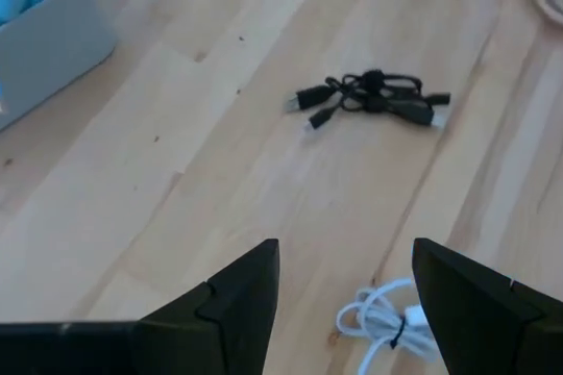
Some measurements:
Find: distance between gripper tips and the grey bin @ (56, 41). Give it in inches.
11.4 in

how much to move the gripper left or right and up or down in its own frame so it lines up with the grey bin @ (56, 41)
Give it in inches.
left: 8.3 in, then up: 3.0 in

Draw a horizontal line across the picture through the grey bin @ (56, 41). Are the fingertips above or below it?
below

